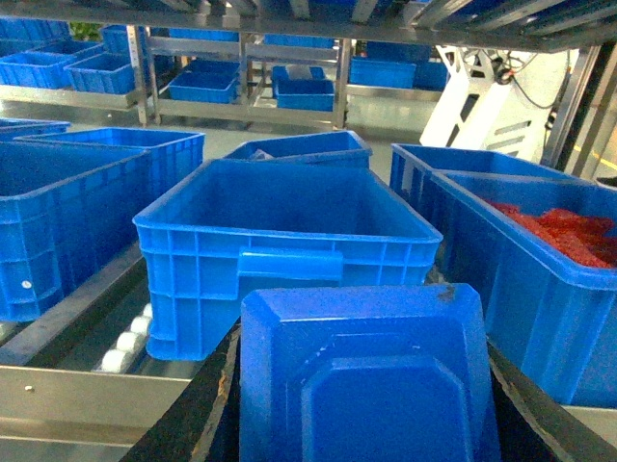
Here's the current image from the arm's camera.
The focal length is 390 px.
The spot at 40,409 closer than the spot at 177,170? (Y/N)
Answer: Y
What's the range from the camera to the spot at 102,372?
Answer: about 39.0 centimeters
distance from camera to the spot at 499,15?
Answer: about 88.6 centimeters
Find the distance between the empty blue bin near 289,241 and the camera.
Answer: about 38.7 centimeters
